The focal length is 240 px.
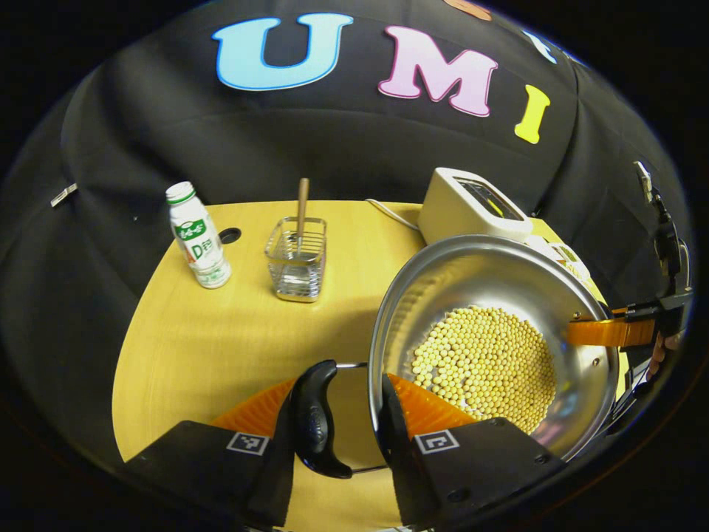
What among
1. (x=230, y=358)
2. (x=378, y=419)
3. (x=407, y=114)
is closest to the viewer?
(x=378, y=419)

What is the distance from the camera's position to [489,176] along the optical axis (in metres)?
0.72

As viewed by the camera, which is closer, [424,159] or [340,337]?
[340,337]

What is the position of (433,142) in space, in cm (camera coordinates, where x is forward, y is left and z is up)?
(59.8, -23.7, 41.9)

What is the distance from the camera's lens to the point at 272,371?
271 mm

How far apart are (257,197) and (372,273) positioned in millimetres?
448

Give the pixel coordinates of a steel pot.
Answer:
(481,274)

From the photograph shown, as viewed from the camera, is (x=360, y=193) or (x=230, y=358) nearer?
(x=230, y=358)

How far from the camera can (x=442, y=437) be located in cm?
6.0

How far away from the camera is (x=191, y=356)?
0.849ft

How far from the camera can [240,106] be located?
0.40 meters

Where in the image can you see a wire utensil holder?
[297,258]

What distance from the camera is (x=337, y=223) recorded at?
1.734 ft

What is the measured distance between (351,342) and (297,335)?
77 millimetres

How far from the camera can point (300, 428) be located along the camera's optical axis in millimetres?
83

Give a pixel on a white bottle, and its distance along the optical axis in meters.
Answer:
(197,236), 0.278 meters

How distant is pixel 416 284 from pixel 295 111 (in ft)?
1.84

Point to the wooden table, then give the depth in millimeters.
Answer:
(216, 340), 288 millimeters

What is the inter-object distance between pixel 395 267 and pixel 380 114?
1.519 feet

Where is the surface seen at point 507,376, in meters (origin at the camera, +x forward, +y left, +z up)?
(0.173, -0.151, -0.120)

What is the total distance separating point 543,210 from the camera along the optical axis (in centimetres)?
88.0
